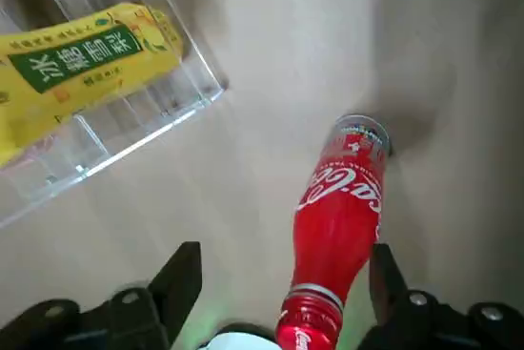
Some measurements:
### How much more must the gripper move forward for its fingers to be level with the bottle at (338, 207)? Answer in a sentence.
The approach depth from the fingertips to the bottle at (338, 207) is about 53 mm.

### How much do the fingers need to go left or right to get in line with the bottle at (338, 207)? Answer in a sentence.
The lateral offset of the bottle at (338, 207) from the gripper fingertips is 25 mm to the right.

